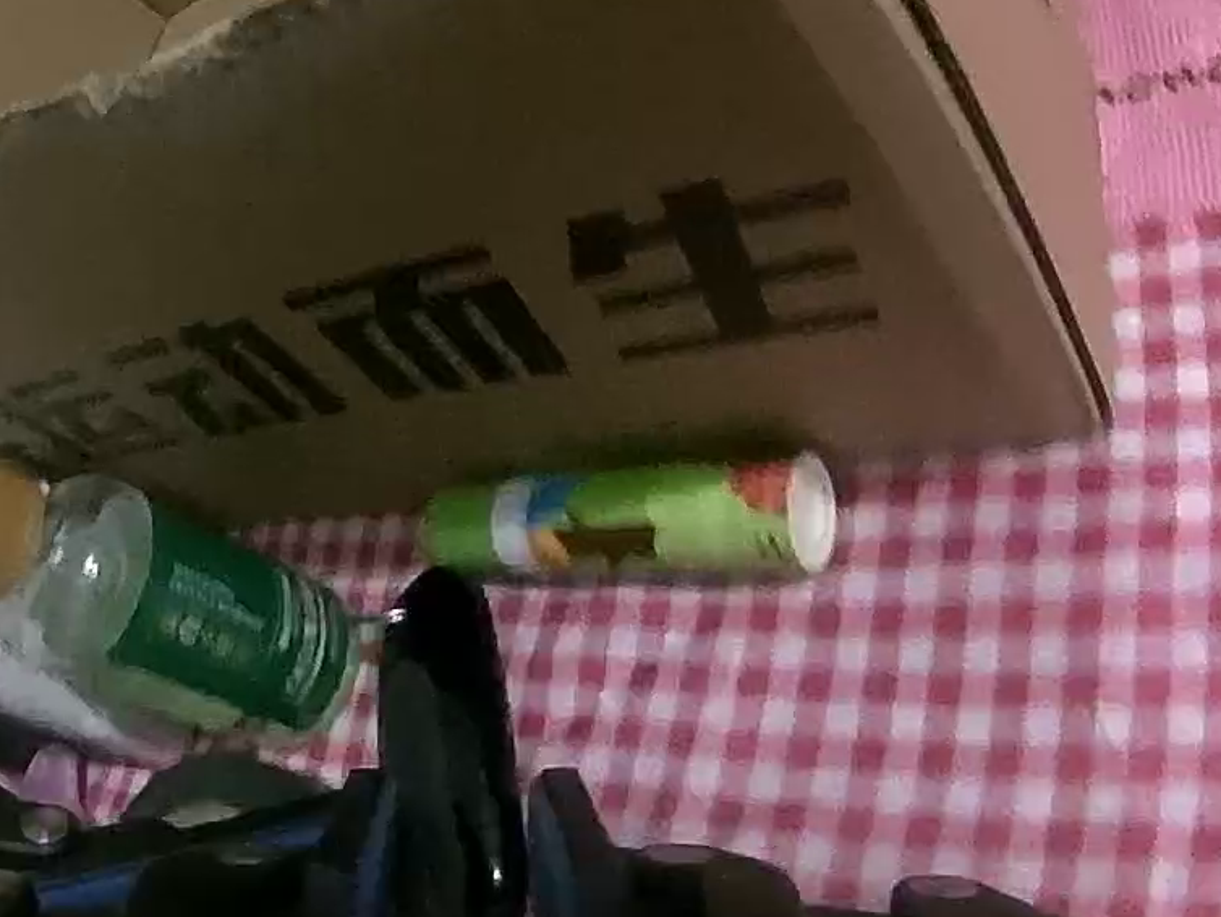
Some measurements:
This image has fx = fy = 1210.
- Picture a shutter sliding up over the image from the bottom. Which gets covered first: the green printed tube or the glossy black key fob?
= the glossy black key fob
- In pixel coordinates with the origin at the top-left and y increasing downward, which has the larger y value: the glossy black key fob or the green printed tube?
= the glossy black key fob
